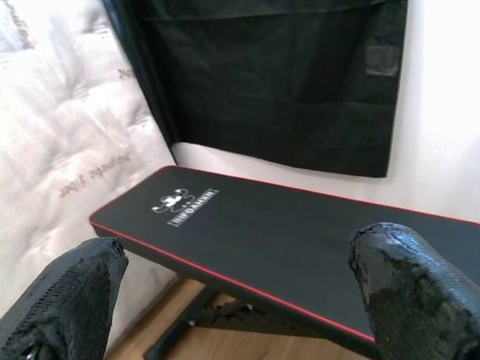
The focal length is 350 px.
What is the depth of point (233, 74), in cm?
88.0
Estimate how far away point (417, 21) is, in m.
0.645
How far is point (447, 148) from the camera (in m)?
0.733
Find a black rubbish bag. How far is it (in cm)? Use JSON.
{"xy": [283, 78], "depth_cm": 80.7}
